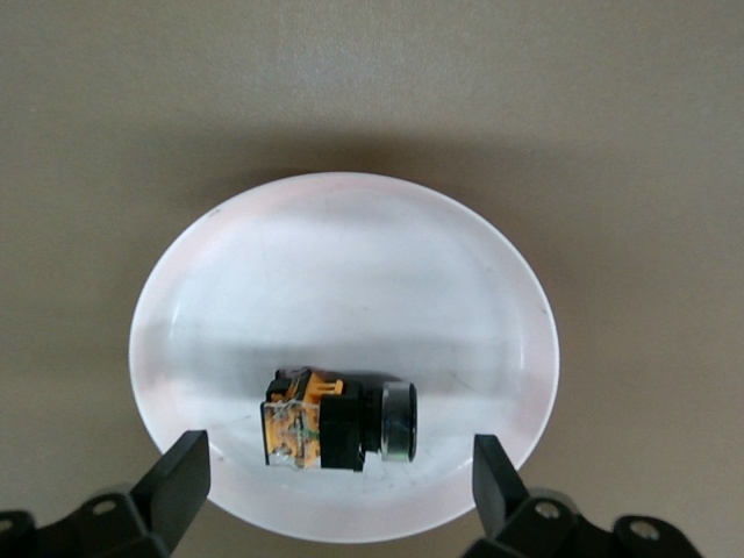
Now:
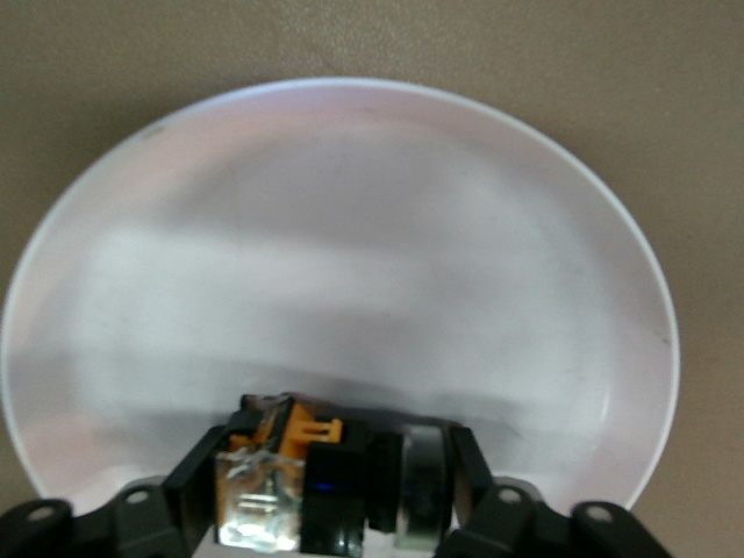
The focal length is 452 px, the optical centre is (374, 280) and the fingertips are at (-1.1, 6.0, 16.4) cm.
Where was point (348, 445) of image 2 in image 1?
[347, 395]
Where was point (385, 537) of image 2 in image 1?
[376, 455]
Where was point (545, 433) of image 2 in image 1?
[482, 376]
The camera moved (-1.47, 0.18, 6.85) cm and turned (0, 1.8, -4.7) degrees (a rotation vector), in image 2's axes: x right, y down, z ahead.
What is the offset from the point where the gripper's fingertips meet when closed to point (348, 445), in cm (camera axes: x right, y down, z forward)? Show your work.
Same point in image 1: (347, 395)
Lens distortion: small
With the camera's turn undone = (347, 395) rotated by (0, -1.8, 4.7) degrees = (323, 392)
Disparity in y = 392 - 445 = -53 px
Pixels from centre = 392 - 280 = 112 px
Depth = (focal length * move down - pixels from centre * move ahead) / disparity = (452 * 0.18 - 112 * 6.85) / (-53) = (81.36 - 767.2) / (-53) = -685.84 / (-53) = 12.9 cm
Right of the camera = (x - centre x) * depth / focal length = (348 - 374) * 12.9 / 452 = -0.7 cm
Down from the camera = (y - centre y) * depth / focal length = (445 - 280) * 12.9 / 452 = 4.7 cm
From the fingertips = (right, down, depth) - fingertips = (-0.7, 4.7, 12.9) - (-1.1, 6.0, 16.4) = (0.4, -1.3, -3.5) cm
Is that point where the fingertips would close? maybe
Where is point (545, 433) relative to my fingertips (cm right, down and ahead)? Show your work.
Same point in image 1: (482, 376)
Lens distortion: small
With the camera's turn undone = (482, 376) rotated by (0, -1.8, 4.7) degrees = (459, 383)
Disparity in x = 459 - 545 = -86 px
Pixels from centre = 459 - 374 = 85 px
Depth = (focal length * move right - pixels from centre * move ahead) / disparity = (452 * (-1.47) - 85 * 6.85) / (-86) = (-664.44 - 582.25) / (-86) = -1246.69 / (-86) = 14.5 cm
Right of the camera = (x - centre x) * depth / focal length = (545 - 374) * 14.5 / 452 = 5.5 cm
Down from the camera = (y - centre y) * depth / focal length = (433 - 280) * 14.5 / 452 = 4.9 cm
From the fingertips = (right, down, depth) - fingertips = (5.5, 4.9, 14.5) - (-1.1, 6.0, 16.4) = (6.6, -1.1, -1.9) cm
Is that point where the fingertips would close? no
